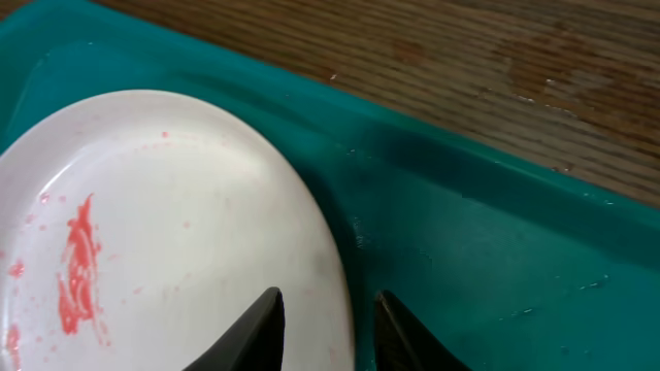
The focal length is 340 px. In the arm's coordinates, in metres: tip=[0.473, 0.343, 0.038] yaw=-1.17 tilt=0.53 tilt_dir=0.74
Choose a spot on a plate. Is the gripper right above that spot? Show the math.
Plate: at (161, 217)
Where the gripper would land: (342, 283)
Gap right in the picture ≈ -0.082 m
Gap up in the picture ≈ 0.024 m
Picture right, in the arm's axes = (cos(yaw), sin(yaw)) = (cos(-1.17), sin(-1.17)) = (0.390, -0.921)
Picture up, in the arm's axes = (-sin(yaw), cos(yaw)) = (0.921, 0.390)
Move = gap right × picture right + gap up × picture up = -0.082 × (0.390, -0.921) + 0.024 × (0.921, 0.390) = (-0.010, 0.085) m
New position = tip + move = (0.473, 0.343) + (-0.010, 0.085) = (0.463, 0.428) m
Distance to move = √((-0.010)² + 0.085²) = 0.086 m
Lined up (within 0.02 m)? 0.086 ≥ 0.02, so no
